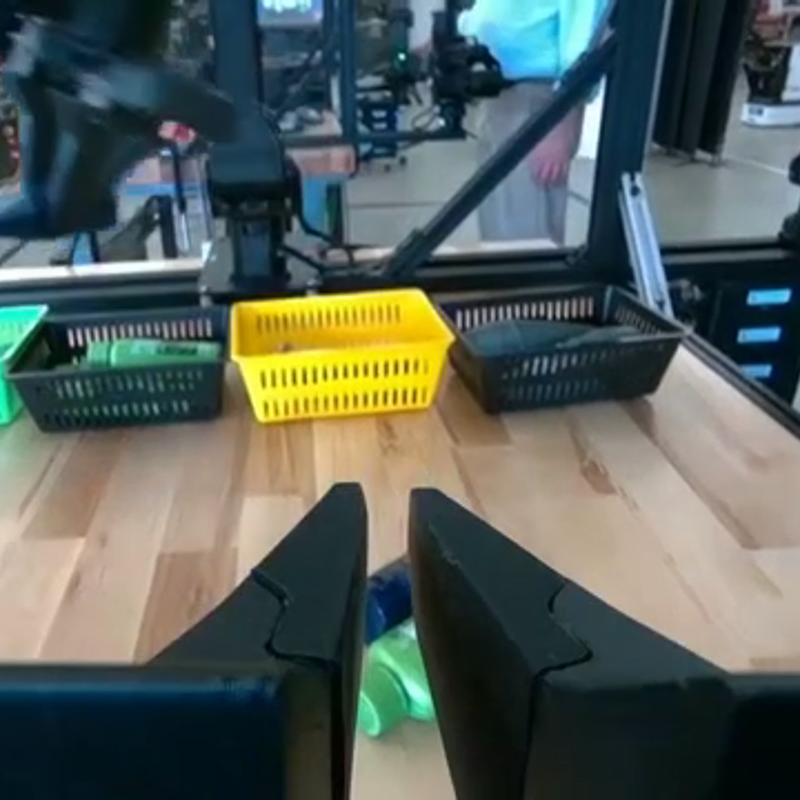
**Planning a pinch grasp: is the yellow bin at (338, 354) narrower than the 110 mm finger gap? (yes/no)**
no

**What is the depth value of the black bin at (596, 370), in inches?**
Looks like 19.9 in.

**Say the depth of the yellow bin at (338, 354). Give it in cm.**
About 48.9 cm.

